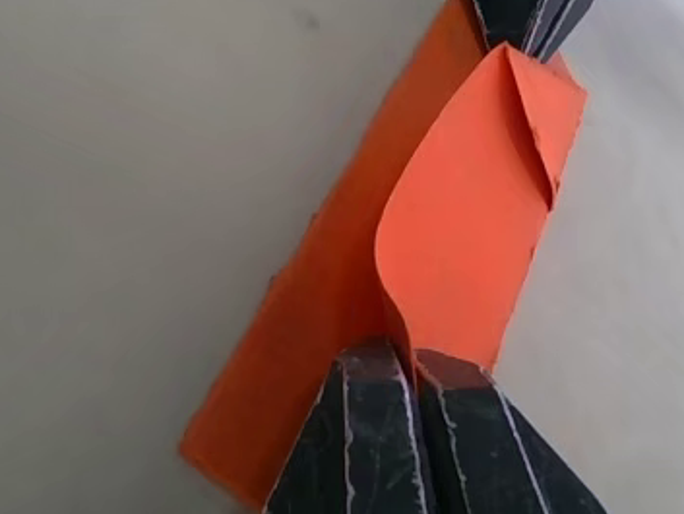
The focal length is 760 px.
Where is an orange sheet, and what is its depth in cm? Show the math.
Position in the image: (374, 280)
Edges: (314, 219), (502, 334)
Apparent span = √((502 − 314)² + (334 − 219)²) = 220 px
Actual span ≈ 3.5 cm
Distance = focal length × actual span / apparent span = 760 × 3.5 / 220 = 12.1 cm
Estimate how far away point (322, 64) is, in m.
0.12
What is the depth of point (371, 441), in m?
0.07
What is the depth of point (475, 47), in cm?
15.4
